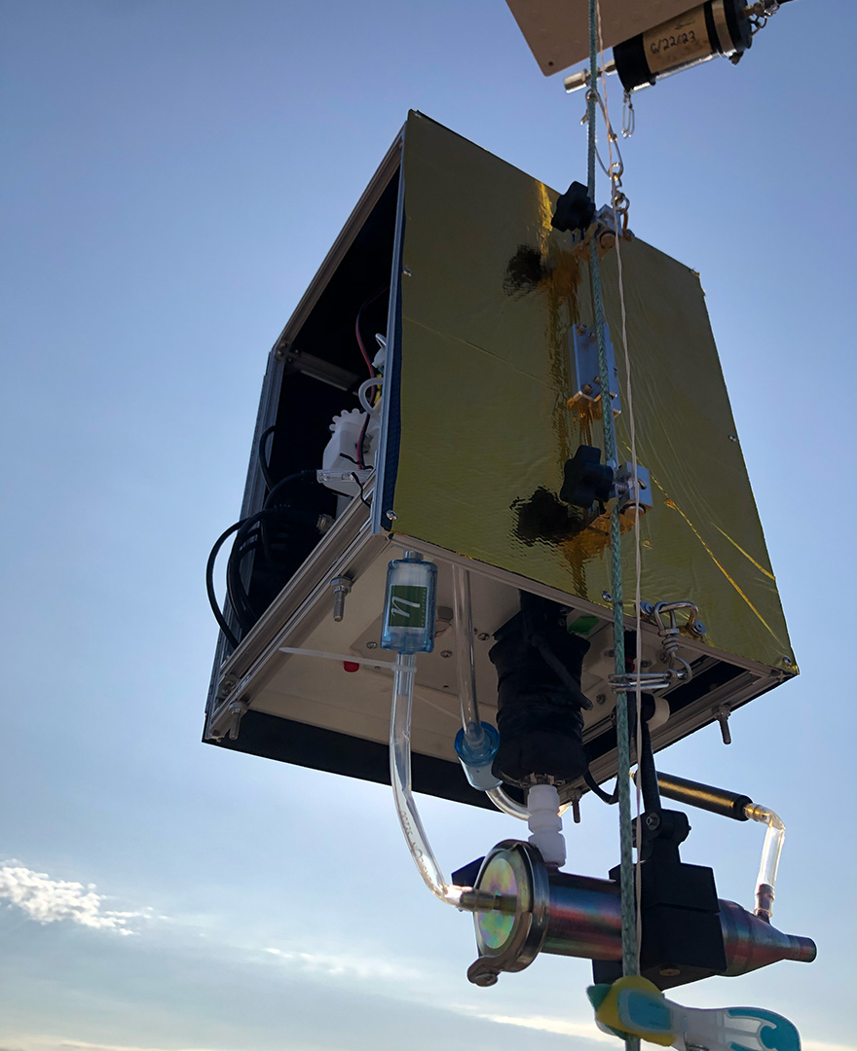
1. Given 180cm, is the clear plastic tubing located at <405, 786> nearer the camera than that? Reply YES or NO.
YES
2. Which is the far one, the coiled black cable located at <237, 557> or the blue and white plastic object located at <410, 604>? Reply in plain English.
Farther: the coiled black cable
3. what depth is point <359, 565> at
Answer in centimetres. Reply in plain English.
It's about 101.2cm away.
